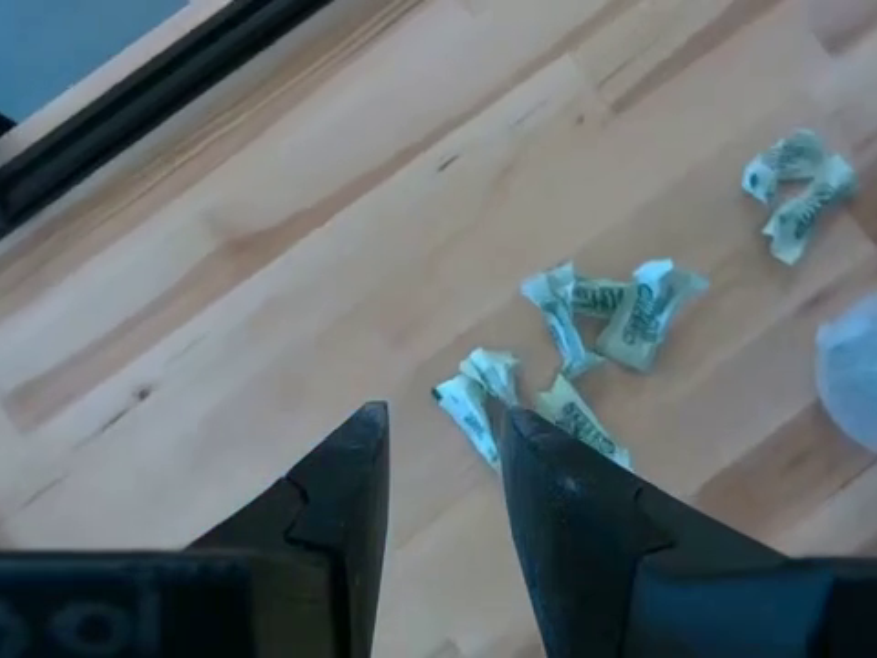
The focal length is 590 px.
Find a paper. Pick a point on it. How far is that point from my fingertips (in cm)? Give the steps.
Where the fingertips would meet: pixel (453, 438), depth ≈ 11.0 cm
Paper: pixel (669, 286), depth ≈ 27.7 cm
Forward = object depth − fingertip depth = 27.7 − 11.0 = 16.7 cm
Right of the fingertips ≈ 11.7 cm
Down from the fingertips ≈ -4.2 cm
Straight-line distance = √(forward² + right² + down²) = √(16.7² + 11.7² + (-4.2)²) = 20.8 cm
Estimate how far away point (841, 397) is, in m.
0.283
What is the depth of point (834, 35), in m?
0.311
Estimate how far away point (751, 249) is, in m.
0.306
